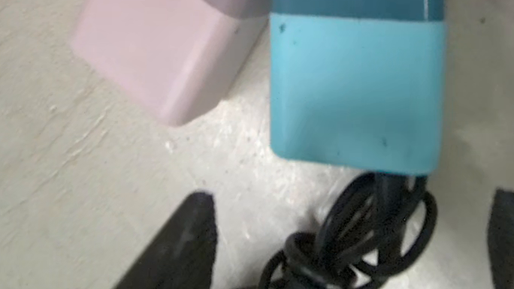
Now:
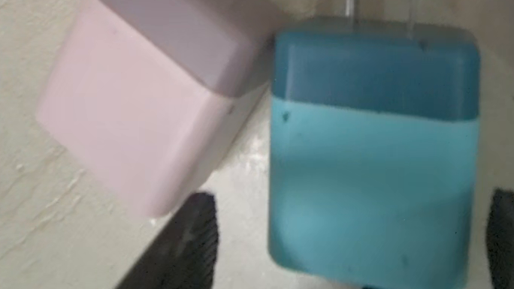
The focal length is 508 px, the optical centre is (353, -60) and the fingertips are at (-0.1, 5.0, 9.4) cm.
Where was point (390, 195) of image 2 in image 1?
[372, 88]
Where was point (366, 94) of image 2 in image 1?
[349, 5]
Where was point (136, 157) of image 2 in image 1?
[158, 72]
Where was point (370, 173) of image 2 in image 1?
[354, 70]
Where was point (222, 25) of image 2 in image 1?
out of view
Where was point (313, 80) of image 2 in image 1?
out of view
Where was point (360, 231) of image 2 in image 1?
[347, 120]
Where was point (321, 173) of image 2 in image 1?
[314, 74]
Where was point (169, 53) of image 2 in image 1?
out of view
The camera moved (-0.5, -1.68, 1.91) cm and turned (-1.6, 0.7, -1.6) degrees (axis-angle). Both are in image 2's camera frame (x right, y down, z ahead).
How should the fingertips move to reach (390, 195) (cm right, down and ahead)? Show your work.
Same point in image 1: (372, 88)
Lens distortion: small
With the camera's turn undone = (372, 88) rotated by (1.6, -0.7, 1.6) degrees = (362, 73)
Disparity in y = 73 - 195 = -122 px
Pixels from centre = 73 - (-60) = 133 px
Depth = (focal length * move down - pixels from centre * move ahead) / disparity = (508 * (-1.68) - 133 * 1.91) / (-122) = (-853.44 - 254.03) / (-122) = -1107.47 / (-122) = 9.1 cm
Right of the camera ~ 0.7 cm
Down from the camera ~ 4.3 cm
Offset = (right, down, depth) - fingertips = (0.7, 4.3, 9.1) - (-0.1, 5.0, 9.4) = (0.8, -0.7, -0.3) cm
Between the fingers? yes
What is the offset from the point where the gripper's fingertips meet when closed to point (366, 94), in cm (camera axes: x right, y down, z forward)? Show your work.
Same point in image 1: (349, 5)
Lens distortion: small
With the camera's turn undone = (349, 5) rotated by (1.6, -0.7, 1.6) degrees = (341, -10)
Disparity in y = -10 - 94 = -104 px
Pixels from centre = -10 - (-60) = 50 px
Depth = (focal length * move down - pixels from centre * move ahead) / disparity = (508 * (-1.68) - 50 * 1.91) / (-104) = (-853.44 - 95.5) / (-104) = -948.94 / (-104) = 9.1 cm
Right of the camera ~ 0.2 cm
Down from the camera ~ 2.6 cm
Offset = (right, down, depth) - fingertips = (0.2, 2.6, 9.1) - (-0.1, 5.0, 9.4) = (0.3, -2.4, -0.3) cm
Between the fingers? no
